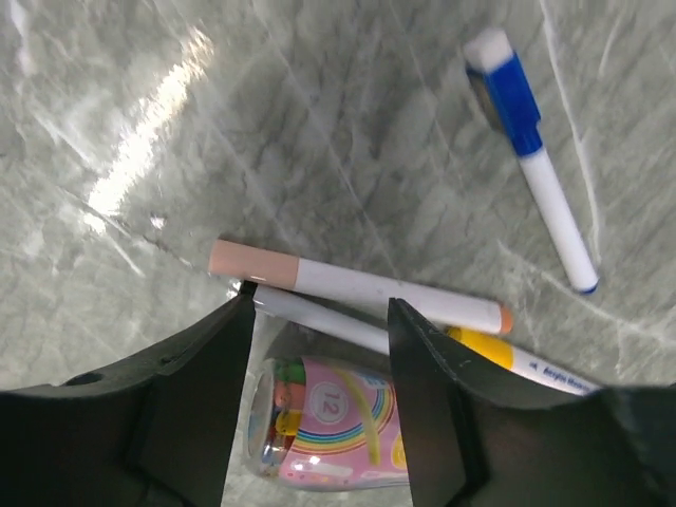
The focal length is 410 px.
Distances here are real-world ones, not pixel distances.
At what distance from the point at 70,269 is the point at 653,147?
8.49 inches

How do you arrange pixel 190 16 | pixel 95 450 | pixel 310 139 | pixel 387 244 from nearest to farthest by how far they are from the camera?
1. pixel 95 450
2. pixel 190 16
3. pixel 310 139
4. pixel 387 244

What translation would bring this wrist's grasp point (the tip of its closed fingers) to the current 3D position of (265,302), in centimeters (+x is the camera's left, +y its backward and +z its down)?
(2.0, -0.1, -0.1)

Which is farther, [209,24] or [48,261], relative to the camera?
[48,261]

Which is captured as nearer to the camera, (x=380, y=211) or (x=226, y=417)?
(x=226, y=417)

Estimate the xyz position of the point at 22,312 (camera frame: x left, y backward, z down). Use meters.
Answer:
(0.118, -0.153, 0.021)

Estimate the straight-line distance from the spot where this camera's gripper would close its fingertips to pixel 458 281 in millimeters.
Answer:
59

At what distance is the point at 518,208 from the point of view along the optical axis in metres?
0.155

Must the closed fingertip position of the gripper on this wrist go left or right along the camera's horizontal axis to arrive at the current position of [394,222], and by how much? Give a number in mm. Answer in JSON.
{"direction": "right", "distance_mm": 27}

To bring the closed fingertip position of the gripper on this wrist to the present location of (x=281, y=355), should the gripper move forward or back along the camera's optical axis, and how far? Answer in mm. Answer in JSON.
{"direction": "forward", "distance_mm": 28}

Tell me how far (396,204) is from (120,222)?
0.314 ft

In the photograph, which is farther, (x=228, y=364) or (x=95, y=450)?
(x=228, y=364)

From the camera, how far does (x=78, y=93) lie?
0.120m

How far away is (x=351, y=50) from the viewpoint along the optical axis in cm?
12.2

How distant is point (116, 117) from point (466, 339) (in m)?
0.150

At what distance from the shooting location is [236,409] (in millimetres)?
124

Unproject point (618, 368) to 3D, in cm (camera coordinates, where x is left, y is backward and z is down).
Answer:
(-14.2, -20.7, 5.7)

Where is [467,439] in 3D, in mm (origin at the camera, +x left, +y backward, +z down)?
(-19, -60, 27)

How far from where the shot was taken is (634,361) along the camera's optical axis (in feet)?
0.675

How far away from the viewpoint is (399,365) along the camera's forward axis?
12.1cm

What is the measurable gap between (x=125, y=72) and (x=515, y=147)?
122mm

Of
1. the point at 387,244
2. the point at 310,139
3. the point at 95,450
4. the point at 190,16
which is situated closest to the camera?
the point at 95,450

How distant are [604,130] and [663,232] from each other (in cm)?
5.9

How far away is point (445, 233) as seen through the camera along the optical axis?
0.157 m

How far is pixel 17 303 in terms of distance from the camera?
5.95 inches

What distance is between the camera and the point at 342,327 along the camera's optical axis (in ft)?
0.536

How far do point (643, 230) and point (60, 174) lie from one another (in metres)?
0.217
